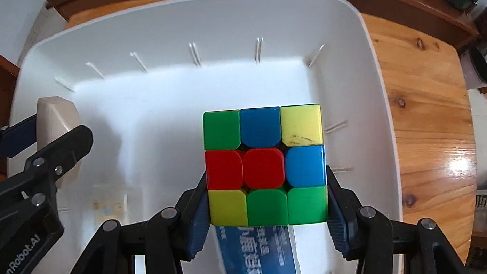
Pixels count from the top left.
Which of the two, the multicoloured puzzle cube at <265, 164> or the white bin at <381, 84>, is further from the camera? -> the white bin
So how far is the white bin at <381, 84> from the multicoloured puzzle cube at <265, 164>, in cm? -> 8.6 cm
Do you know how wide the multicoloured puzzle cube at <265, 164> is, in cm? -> 5.1 cm
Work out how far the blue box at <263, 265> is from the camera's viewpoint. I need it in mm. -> 130 mm
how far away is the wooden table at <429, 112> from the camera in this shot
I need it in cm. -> 21.8 cm
